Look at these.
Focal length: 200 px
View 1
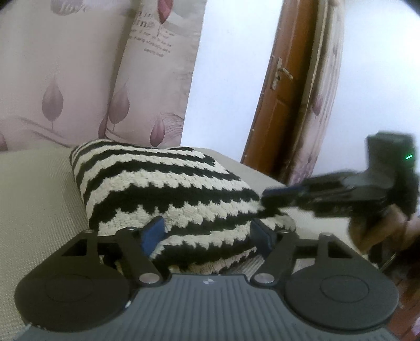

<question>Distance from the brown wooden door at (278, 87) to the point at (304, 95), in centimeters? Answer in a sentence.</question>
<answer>Measured point to point, the point at (304, 95) and the brown wooden door at (278, 87) are 32 cm apart.</answer>
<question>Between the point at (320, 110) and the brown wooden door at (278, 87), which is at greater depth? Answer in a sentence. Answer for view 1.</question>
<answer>Ranking the point at (320, 110) and the brown wooden door at (278, 87) by depth, the farther comes out as the point at (320, 110).</answer>
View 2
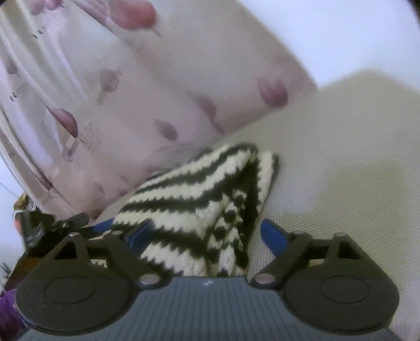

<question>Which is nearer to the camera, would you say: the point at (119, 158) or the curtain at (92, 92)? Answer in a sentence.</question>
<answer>In this photo, of the point at (119, 158) and the curtain at (92, 92), the one closer to the camera is the curtain at (92, 92).</answer>
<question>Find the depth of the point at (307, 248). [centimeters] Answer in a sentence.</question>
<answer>The point at (307, 248) is at a depth of 7 cm.</answer>
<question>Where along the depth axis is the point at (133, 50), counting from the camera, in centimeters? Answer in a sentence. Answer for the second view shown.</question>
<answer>Looking through the camera, the point at (133, 50) is about 40 cm away.</answer>
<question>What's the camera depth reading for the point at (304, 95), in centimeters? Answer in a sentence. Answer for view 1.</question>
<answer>The point at (304, 95) lies at roughly 106 cm from the camera.</answer>
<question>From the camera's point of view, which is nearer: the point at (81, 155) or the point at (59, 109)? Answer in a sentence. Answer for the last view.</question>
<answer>Of the point at (81, 155) and the point at (59, 109), the one in front from the camera's view is the point at (59, 109).</answer>
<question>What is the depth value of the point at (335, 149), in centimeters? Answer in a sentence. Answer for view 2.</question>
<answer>In camera coordinates, the point at (335, 149) has a depth of 18 cm.</answer>
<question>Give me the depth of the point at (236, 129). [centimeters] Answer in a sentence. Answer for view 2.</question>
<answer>The point at (236, 129) has a depth from the camera of 47 cm.</answer>
